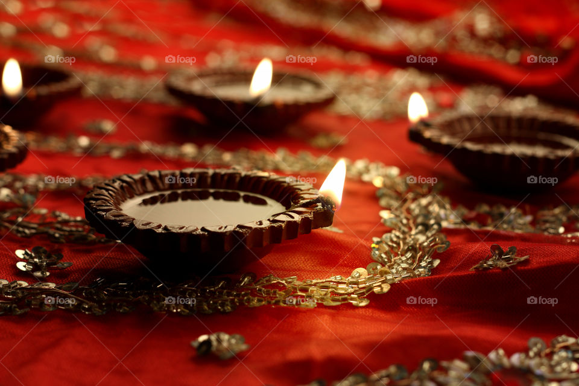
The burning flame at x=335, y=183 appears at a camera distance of 28 centimetres.
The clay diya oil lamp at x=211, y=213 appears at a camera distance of 29 centimetres.
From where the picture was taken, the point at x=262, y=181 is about 30 centimetres away.
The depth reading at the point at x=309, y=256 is 30 centimetres.
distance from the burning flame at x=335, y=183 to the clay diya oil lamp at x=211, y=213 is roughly 4 centimetres
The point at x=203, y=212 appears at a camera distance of 29 centimetres.
